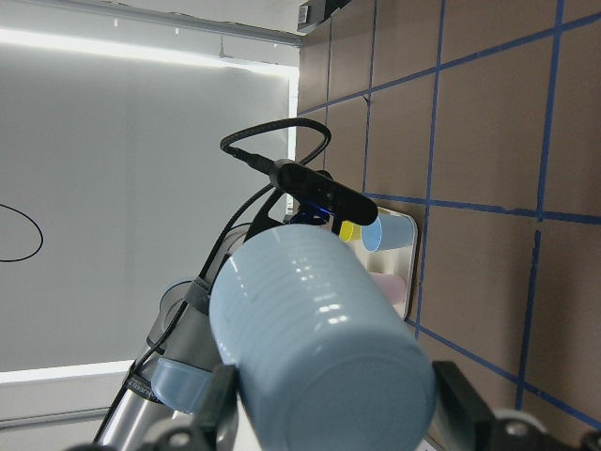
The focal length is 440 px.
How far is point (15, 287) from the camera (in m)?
1.473
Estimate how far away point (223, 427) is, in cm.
12.4
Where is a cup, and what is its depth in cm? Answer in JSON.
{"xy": [336, 376], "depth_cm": 12.5}
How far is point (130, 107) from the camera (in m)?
1.590
